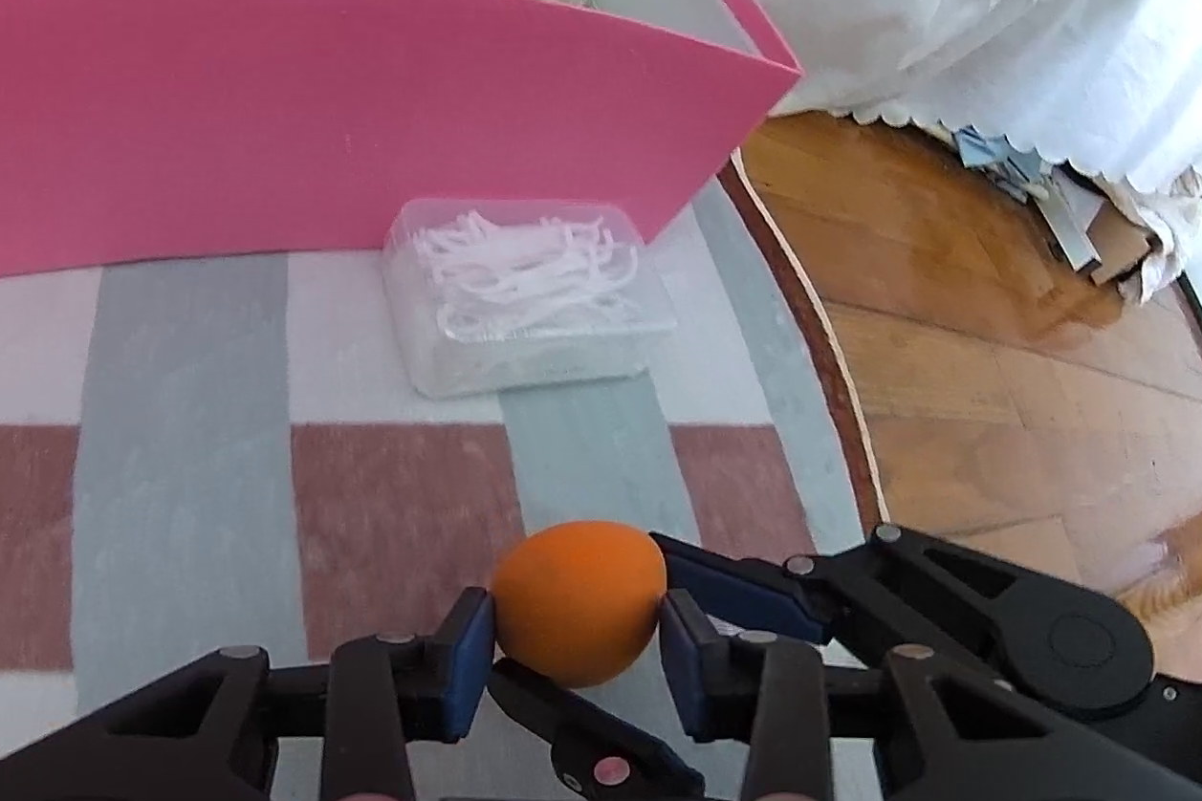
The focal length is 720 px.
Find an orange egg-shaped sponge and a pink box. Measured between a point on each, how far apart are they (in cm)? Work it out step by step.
Orange egg-shaped sponge: pixel (579, 594), depth ≈ 14.6 cm
Pink box: pixel (69, 102), depth ≈ 12.8 cm
Offset in the image plane ≈ 16.9 cm
Depth offset = 14.6 − 12.8 = 1.8 cm
Straight-line distance = √(offset in the image plane² + depth offset²) = √(16.9² + 1.8²) = 17.0 cm
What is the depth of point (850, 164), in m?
0.46
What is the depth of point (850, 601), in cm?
16.2
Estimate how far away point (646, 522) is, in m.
0.23
